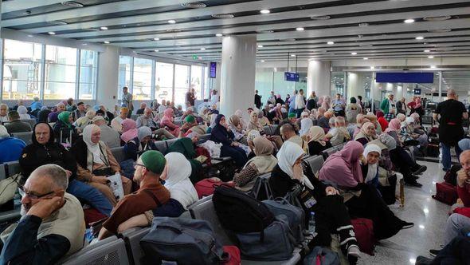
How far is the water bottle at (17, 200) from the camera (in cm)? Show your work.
Endpoints: (19, 190), (15, 208)
Actual size ≈ 20.0 cm
Apparent size = sqrt((19 - 15)^2 + (208 - 190)^2) = 18 px
Focal length ≈ 390 px
Distance = focal length * actual size / apparent size = 390 * 20.0 / 18 = 433.3 cm
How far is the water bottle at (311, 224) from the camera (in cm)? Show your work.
Endpoints: (312, 212), (311, 234)
Actual size ≈ 24.1 cm
Apparent size = sqrt((312 - 311)^2 + (234 - 212)^2) = 22 px
Distance = focal length * actual size / apparent size = 390 * 24.1 / 22 = 427.2 cm
